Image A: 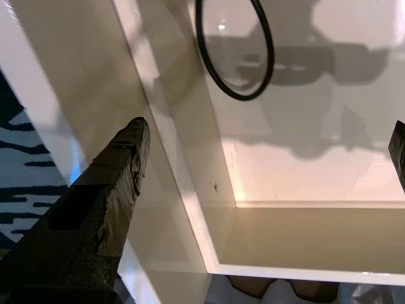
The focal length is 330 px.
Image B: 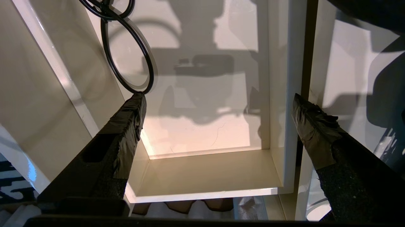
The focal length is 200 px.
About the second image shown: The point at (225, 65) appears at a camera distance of 219 mm.
